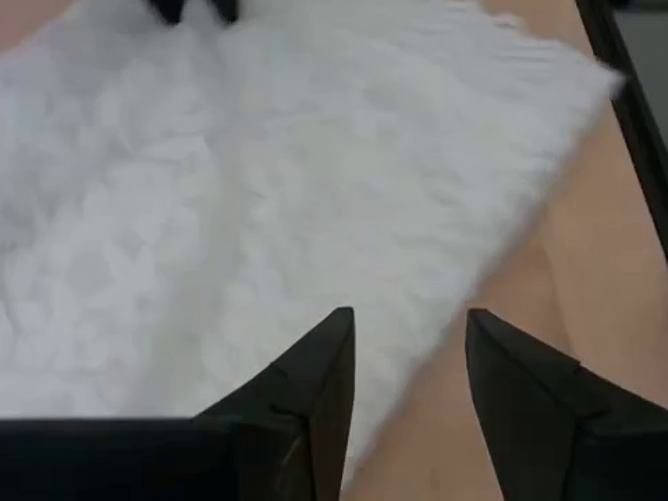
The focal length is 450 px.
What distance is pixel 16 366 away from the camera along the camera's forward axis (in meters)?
0.197

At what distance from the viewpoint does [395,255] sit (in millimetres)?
203

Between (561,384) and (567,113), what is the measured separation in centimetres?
20.6

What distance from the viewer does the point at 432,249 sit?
0.203 meters

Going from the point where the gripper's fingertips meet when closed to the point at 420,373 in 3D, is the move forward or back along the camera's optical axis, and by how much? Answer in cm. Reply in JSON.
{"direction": "forward", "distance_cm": 8.1}

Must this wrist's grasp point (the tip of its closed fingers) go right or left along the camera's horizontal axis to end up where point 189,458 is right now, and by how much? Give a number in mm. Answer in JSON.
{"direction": "left", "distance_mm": 32}

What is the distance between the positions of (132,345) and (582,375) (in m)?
0.180

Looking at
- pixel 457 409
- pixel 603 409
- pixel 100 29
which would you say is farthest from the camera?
pixel 100 29

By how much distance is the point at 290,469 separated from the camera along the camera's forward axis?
0.171 feet

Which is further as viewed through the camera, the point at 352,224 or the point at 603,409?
the point at 352,224

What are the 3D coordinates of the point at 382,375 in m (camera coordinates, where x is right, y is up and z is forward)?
(0.020, -0.052, 0.187)

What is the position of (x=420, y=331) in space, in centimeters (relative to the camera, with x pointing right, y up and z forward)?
(3.8, -3.5, 19.2)

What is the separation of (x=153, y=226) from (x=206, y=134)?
0.053m

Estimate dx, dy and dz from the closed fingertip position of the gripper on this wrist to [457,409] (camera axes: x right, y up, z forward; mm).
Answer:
(30, -46, 75)

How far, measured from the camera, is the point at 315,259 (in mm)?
204

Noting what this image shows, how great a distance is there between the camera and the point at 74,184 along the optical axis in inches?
8.94

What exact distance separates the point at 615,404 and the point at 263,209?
0.176 metres

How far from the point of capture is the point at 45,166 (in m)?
0.231

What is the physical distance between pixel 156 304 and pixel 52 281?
1.90 inches

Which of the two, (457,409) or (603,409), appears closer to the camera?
(603,409)

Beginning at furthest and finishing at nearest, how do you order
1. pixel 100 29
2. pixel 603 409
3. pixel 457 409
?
1. pixel 100 29
2. pixel 457 409
3. pixel 603 409

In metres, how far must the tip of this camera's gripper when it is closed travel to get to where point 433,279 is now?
0.093

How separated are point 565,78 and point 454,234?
116 millimetres

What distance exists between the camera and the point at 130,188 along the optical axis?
225 mm

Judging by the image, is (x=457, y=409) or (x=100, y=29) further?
(x=100, y=29)

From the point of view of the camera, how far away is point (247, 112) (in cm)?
23.4

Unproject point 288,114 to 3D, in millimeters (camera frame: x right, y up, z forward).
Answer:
(-22, 69, 233)
